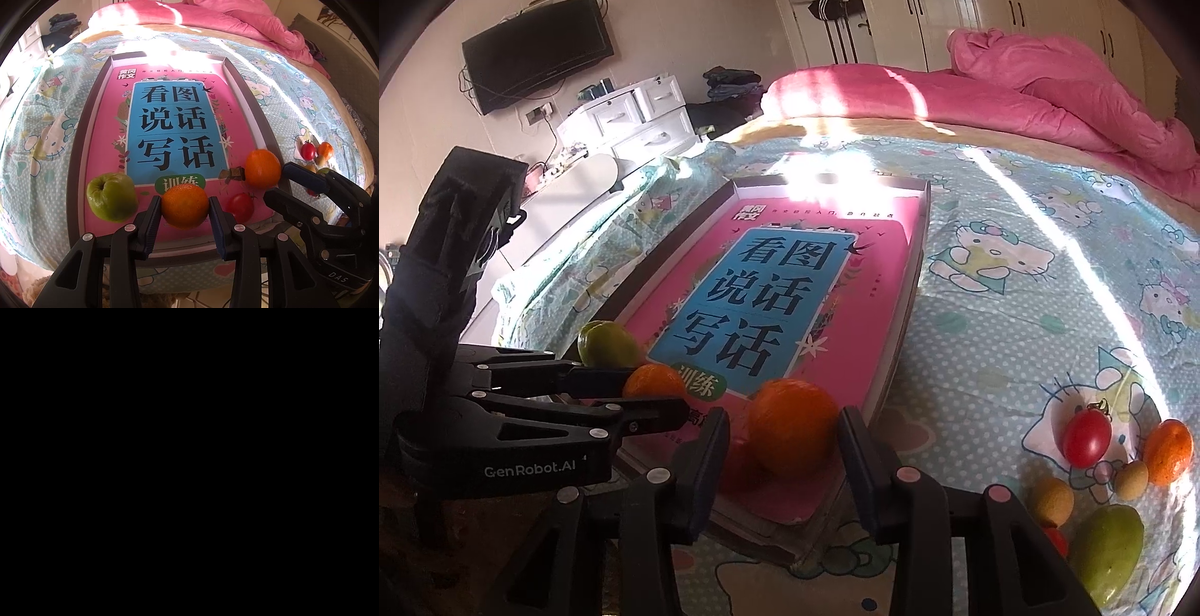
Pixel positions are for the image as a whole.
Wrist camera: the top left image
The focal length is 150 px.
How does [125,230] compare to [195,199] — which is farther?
[195,199]

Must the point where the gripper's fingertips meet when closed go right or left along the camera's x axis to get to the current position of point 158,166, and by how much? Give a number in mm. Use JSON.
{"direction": "left", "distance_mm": 29}

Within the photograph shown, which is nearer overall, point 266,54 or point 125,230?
point 125,230

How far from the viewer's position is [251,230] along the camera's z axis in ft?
0.24

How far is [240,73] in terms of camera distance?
274 mm

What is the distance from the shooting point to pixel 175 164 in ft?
0.50

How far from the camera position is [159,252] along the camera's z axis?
115mm

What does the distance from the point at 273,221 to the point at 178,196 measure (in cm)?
11.7

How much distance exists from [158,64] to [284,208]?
280mm

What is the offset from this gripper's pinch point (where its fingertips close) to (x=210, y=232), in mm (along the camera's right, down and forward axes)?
(24, 35, 2)

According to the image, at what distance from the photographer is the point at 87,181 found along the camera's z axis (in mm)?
129

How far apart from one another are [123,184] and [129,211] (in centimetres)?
2.2

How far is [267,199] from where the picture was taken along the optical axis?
0.349 ft

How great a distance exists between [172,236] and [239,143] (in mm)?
134

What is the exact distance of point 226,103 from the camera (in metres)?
0.20

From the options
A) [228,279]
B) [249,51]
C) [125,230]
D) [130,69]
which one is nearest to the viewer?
[125,230]

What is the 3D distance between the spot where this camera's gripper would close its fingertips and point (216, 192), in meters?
0.04

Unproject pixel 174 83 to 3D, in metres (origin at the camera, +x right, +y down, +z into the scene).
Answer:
(-0.019, -0.124, 0.206)

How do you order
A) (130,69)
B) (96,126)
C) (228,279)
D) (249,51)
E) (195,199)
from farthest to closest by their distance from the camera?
(249,51), (130,69), (96,126), (228,279), (195,199)

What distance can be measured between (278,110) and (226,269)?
0.28 m

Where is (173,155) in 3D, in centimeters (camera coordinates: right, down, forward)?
(-1.4, -0.8, 15.6)

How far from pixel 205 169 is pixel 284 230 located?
0.11m

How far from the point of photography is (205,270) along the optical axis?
0.12 m

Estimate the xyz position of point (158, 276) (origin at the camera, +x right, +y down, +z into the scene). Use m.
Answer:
(-0.029, 0.119, 0.116)

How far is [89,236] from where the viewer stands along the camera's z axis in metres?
0.06

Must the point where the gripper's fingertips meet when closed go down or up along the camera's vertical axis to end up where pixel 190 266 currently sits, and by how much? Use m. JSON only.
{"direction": "down", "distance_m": 0.073}

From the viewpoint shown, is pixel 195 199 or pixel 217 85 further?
pixel 217 85
